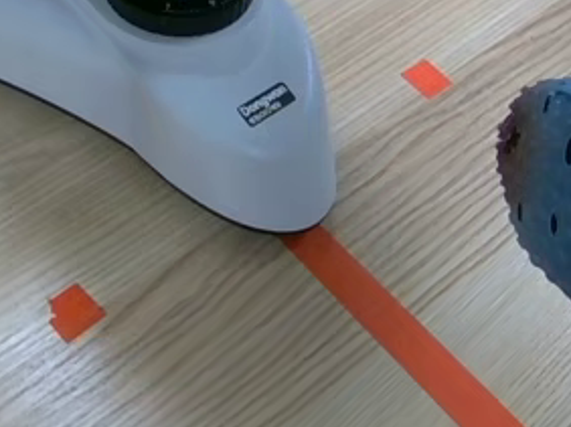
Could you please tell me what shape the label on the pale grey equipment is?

Rectangular.

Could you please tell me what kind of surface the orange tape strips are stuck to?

A light wood-grain surface.

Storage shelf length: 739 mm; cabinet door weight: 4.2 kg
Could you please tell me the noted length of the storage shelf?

739 mm.

Is point x=466, y=31 less than 9.4 inches from the camera? Yes or no?

No.

What depth does the camera see the microscope seen at x=79, y=7 at?

About 12.4 inches.

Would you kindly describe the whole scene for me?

A smooth, pale grey piece of equipment with a dark round part on top rests on a light wood-grain surface. A long orange strip runs from its rounded end towards the bottom of the photo, and two small orange patches lie on either side. At the right edge, part of a dark blue-grey object with a bumpy rim and small holes is visible.

Depth reading at point x=521, y=278?

About 14.4 inches.

